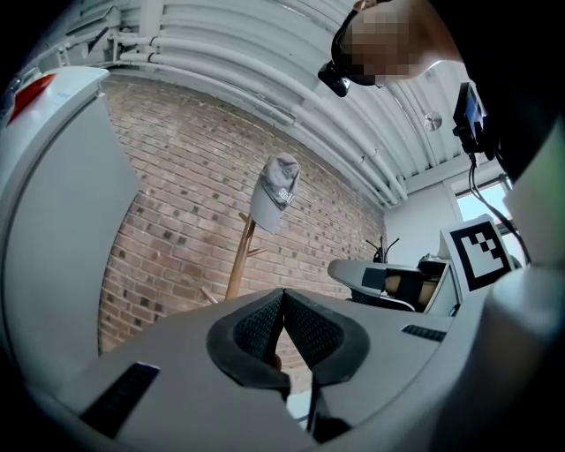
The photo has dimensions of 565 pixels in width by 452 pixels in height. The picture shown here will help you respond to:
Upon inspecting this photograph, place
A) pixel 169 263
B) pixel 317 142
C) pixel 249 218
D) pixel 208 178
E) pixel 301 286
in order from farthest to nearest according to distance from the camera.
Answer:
1. pixel 317 142
2. pixel 301 286
3. pixel 208 178
4. pixel 169 263
5. pixel 249 218

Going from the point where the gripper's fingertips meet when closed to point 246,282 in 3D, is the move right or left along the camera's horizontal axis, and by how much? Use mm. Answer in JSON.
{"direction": "left", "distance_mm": 201}

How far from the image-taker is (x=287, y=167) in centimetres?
38.0

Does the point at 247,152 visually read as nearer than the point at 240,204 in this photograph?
No

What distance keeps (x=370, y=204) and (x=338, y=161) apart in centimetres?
90.4

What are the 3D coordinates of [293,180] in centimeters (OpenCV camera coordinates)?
(3.5, -13.2, 38.2)

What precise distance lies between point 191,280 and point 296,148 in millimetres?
1336

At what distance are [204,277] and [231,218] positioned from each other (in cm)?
35.0

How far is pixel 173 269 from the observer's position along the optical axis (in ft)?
1.714

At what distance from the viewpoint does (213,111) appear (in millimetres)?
827

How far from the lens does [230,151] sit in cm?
83.0

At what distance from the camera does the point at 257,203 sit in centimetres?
33.9

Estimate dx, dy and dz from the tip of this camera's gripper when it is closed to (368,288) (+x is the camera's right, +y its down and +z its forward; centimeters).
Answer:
(7.7, 0.9, 0.0)

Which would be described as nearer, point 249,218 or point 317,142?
point 249,218

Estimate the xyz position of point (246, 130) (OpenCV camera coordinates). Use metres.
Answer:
(-0.289, -0.786, 0.948)

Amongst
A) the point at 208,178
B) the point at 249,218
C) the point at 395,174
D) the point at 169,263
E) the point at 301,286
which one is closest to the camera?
the point at 249,218

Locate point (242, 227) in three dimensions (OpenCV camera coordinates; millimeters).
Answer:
(-228, 14, 753)

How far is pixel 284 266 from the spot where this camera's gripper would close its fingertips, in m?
0.749

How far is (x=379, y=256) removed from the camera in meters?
1.109

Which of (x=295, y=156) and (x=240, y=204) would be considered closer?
(x=240, y=204)

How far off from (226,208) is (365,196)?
1.856 meters

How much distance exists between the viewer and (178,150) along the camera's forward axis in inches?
25.35

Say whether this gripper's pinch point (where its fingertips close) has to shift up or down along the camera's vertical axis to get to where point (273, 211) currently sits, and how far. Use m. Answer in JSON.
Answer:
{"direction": "up", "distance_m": 0.090}

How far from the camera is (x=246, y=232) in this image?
0.397 metres

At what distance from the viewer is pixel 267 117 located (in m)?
1.091

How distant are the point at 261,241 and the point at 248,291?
300mm

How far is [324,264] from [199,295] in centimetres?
87.1
